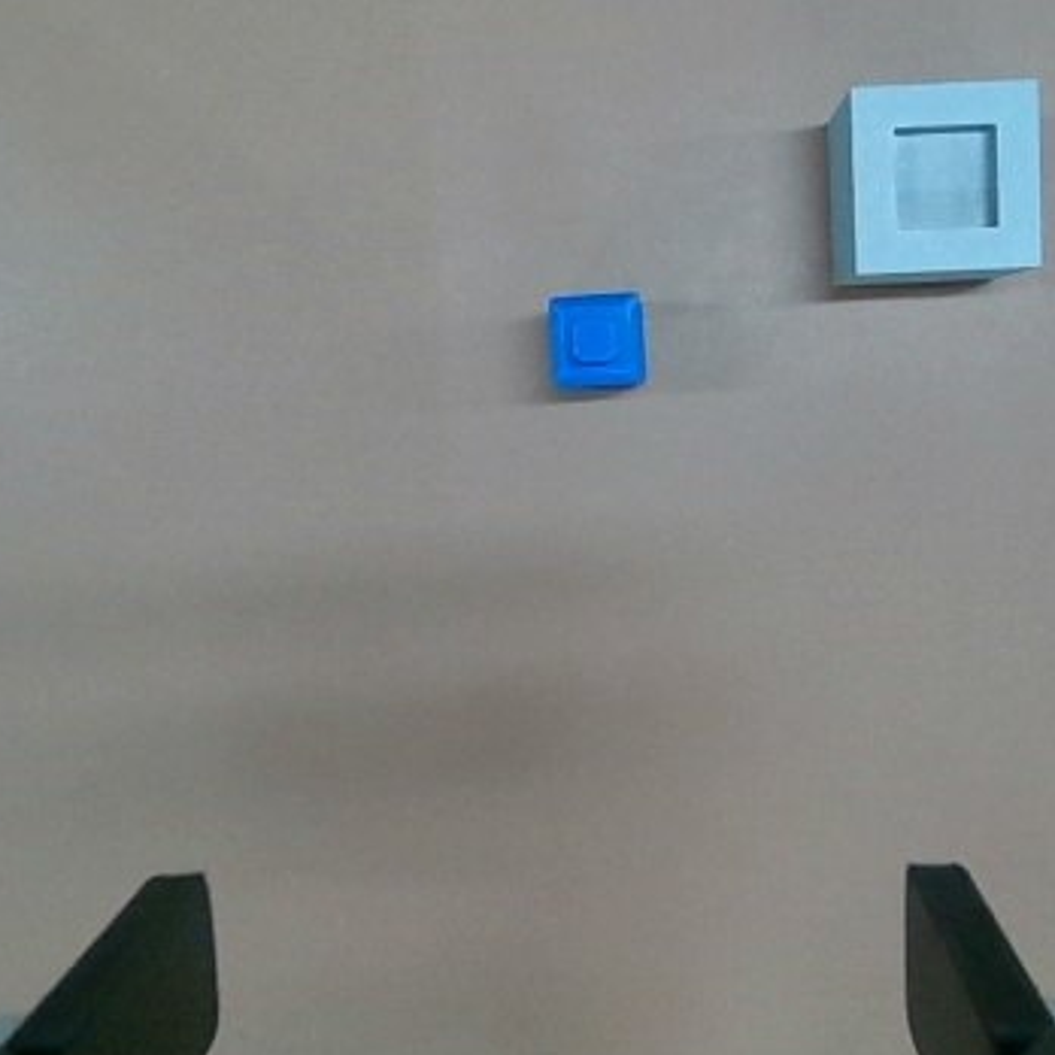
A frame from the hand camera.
What's the minimum gripper opening that fits around the small bright blue plastic block?
A) 2.2 centimetres
B) 4.7 centimetres
C) 3.2 centimetres
B) 4.7 centimetres

